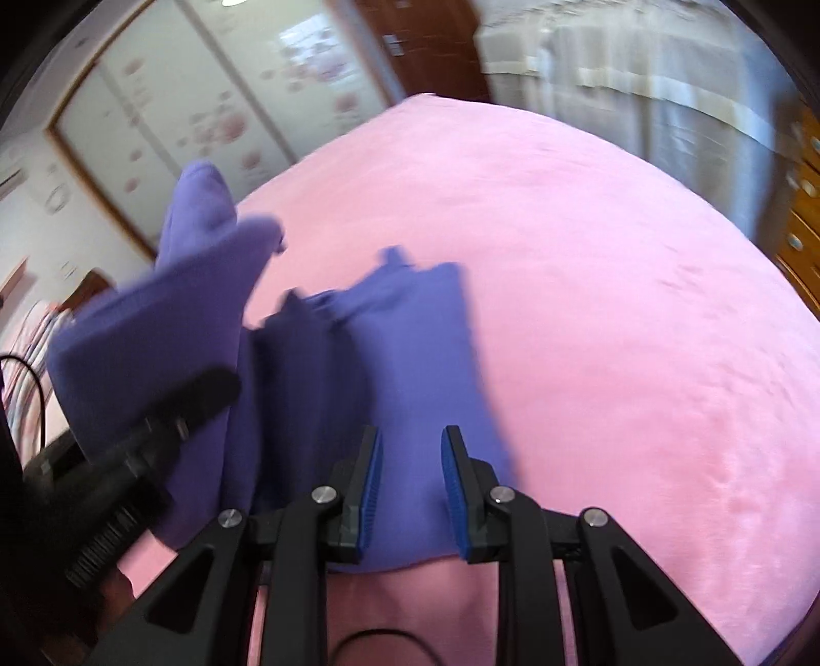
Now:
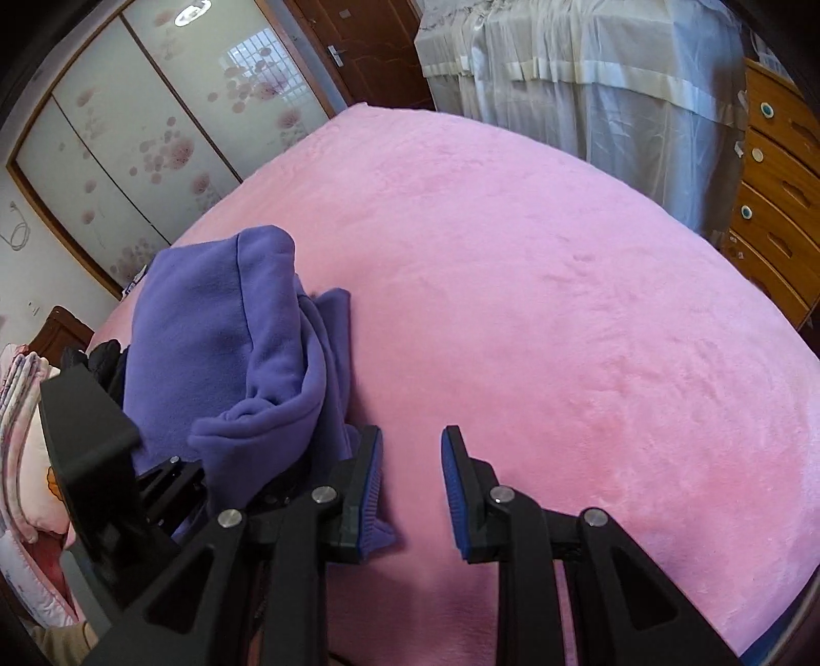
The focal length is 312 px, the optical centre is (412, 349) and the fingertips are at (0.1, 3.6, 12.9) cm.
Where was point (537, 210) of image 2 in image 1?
[644, 218]
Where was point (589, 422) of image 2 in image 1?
[705, 413]
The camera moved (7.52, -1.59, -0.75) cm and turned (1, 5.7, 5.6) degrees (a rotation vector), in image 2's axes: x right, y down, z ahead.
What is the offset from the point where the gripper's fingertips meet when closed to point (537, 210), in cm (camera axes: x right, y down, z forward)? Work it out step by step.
Same point in image 1: (644, 218)
Lens distortion: too large to triangulate
Estimated depth ≈ 25.3 cm
Right of the camera ≈ 11.7 cm
Down from the camera ≈ -13.0 cm
From the fingertips = (right, down, depth) − fingertips = (11.7, -13.0, 25.3) − (0.1, 3.6, 12.9) = (11.6, -16.6, 12.4) cm
Would closing now pinch that exact spot? no
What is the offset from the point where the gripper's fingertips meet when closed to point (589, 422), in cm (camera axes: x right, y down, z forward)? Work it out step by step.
Same point in image 1: (705, 413)
Lens distortion: too large to triangulate
Estimated depth ≈ 15.1 cm
Right of the camera ≈ 9.9 cm
Down from the camera ≈ 4.1 cm
From the fingertips = (right, down, depth) − fingertips = (9.9, 4.1, 15.1) − (0.1, 3.6, 12.9) = (9.8, 0.5, 2.2) cm
Would closing now pinch that exact spot? no
